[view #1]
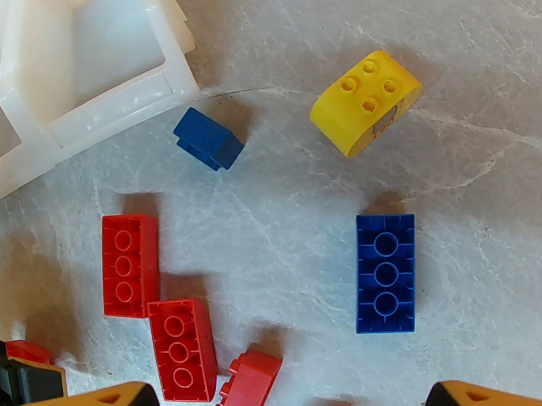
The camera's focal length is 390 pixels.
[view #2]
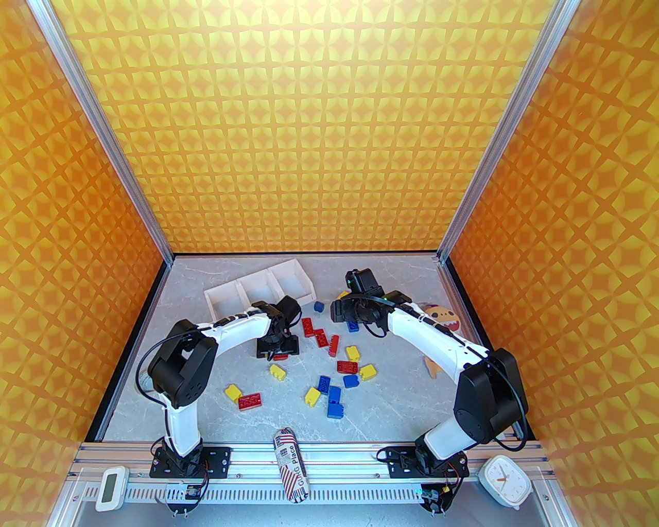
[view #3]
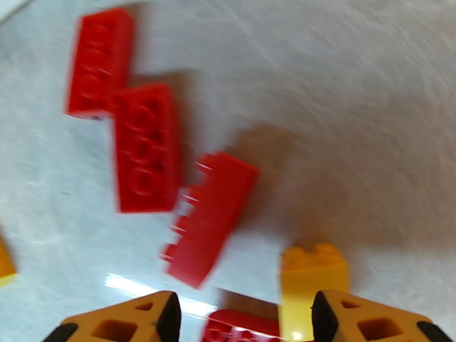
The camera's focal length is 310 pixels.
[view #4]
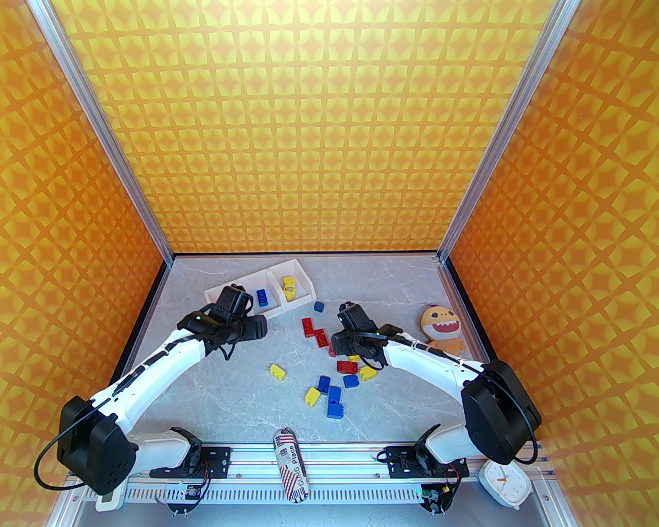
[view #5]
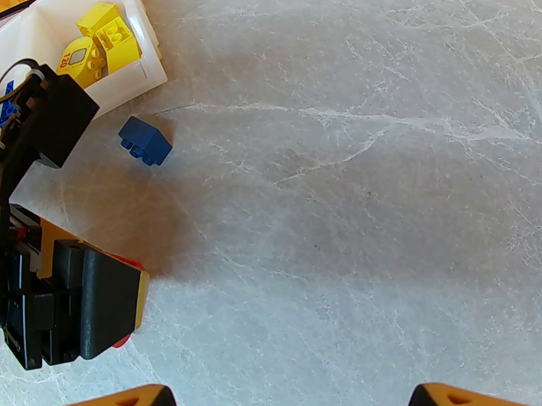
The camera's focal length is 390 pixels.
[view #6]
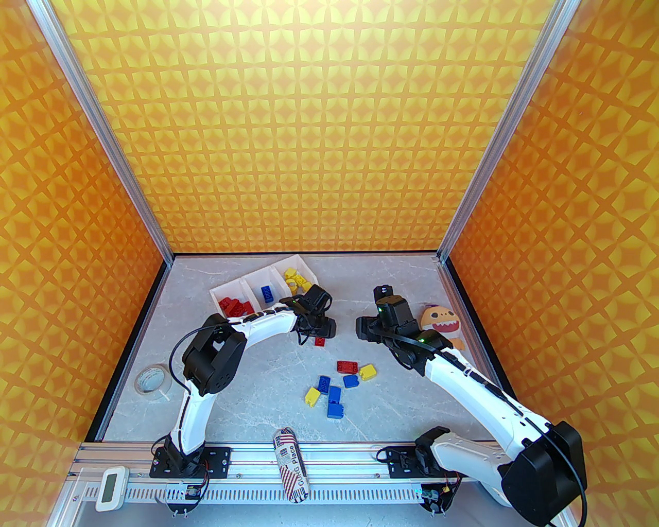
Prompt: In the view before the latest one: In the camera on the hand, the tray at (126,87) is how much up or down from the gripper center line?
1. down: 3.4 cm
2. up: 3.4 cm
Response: 2

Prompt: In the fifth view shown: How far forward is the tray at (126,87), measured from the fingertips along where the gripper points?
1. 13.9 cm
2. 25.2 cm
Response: 2

